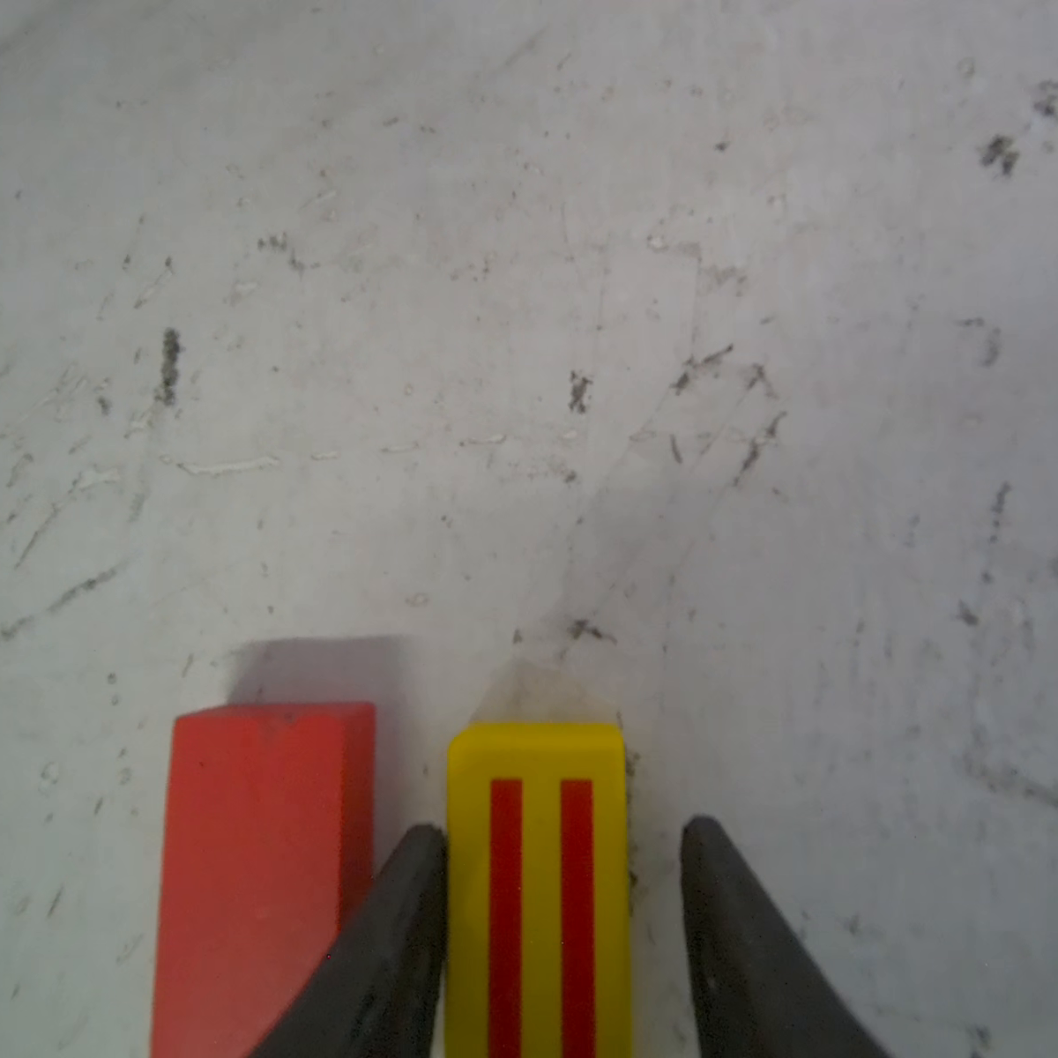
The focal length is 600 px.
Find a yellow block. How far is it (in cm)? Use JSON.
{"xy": [540, 927], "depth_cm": 8.9}
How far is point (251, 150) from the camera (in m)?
0.129
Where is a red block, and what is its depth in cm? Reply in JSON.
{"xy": [270, 777], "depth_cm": 9.5}
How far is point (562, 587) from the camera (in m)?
0.111
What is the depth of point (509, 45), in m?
0.129
